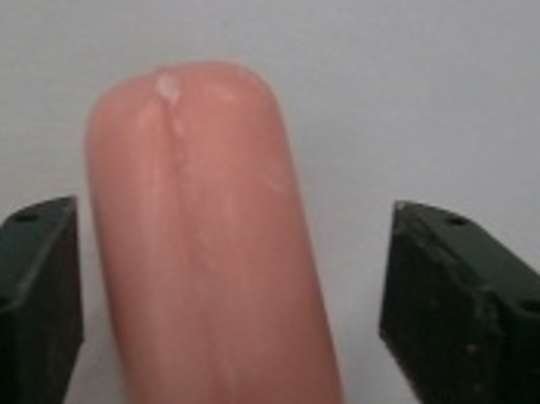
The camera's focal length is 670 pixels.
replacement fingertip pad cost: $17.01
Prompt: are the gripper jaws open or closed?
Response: open

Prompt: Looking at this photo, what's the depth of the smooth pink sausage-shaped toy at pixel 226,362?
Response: 86 millimetres

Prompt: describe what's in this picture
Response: A smooth pink sausage-shaped object with a rounded end and a seam down it lies between two dark gripper fingers on a plain light grey surface.

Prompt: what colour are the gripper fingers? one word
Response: black

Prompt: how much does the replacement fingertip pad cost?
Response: The replacement fingertip pad costs $17.01.

